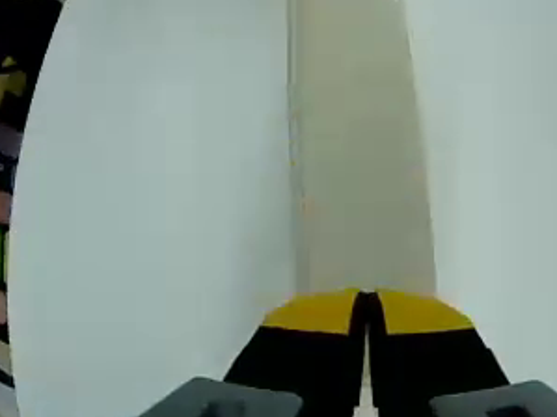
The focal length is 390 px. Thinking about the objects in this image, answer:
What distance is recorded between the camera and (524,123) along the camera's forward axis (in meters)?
0.167

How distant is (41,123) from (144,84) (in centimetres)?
8.8

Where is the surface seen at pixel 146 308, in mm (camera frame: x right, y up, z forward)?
(-73, -57, 203)

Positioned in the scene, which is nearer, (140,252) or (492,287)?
(492,287)

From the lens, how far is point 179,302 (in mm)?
199

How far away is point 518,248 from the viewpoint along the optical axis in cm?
16.5

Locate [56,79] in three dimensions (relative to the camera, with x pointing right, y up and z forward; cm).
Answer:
(-15.8, 7.5, 23.0)

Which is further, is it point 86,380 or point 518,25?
point 86,380

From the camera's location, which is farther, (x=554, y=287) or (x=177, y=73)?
(x=177, y=73)

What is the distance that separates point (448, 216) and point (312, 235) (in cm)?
6.5

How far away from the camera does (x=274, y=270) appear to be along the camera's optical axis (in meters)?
0.189

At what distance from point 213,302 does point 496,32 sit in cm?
20.8

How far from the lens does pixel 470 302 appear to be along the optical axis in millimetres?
169

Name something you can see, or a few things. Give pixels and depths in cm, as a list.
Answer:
- case [360, 95]: 18.3 cm

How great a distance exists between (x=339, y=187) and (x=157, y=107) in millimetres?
111

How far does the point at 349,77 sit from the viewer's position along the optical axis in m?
0.185

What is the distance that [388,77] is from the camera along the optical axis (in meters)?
0.181

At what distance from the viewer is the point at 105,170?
214mm
